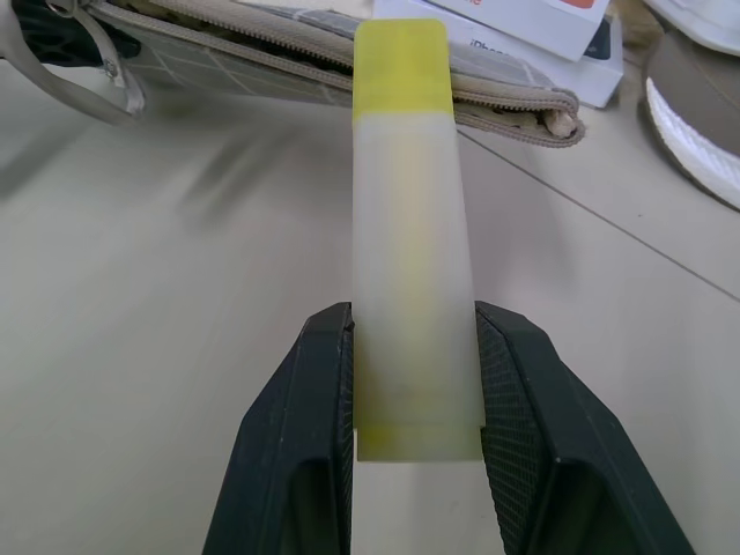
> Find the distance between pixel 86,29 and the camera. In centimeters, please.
15.2 centimeters.
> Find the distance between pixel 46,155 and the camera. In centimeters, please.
19.5 centimeters.
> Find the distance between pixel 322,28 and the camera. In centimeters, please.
12.8 centimeters.
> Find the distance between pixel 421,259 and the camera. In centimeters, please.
9.3 centimeters.
